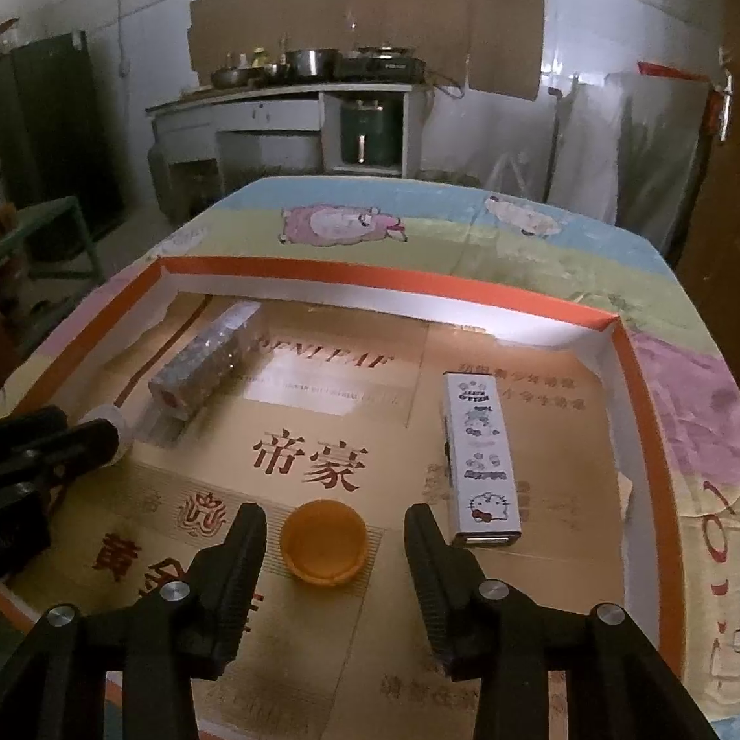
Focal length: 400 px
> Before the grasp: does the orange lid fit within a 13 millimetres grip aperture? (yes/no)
no
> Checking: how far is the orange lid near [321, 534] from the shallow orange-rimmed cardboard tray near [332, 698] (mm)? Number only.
59
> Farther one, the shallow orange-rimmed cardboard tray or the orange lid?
orange lid
